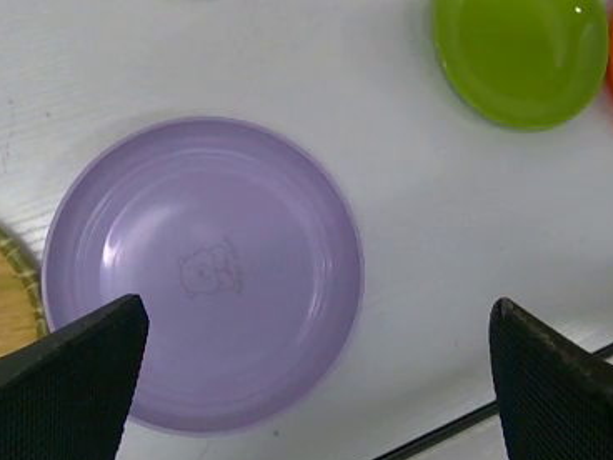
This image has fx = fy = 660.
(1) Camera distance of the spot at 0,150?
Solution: 41.0 cm
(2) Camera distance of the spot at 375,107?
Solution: 47.0 cm
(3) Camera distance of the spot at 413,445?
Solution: 46.4 cm
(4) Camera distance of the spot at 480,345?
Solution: 48.1 cm
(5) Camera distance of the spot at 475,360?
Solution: 48.0 cm
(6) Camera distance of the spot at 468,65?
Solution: 48.2 cm
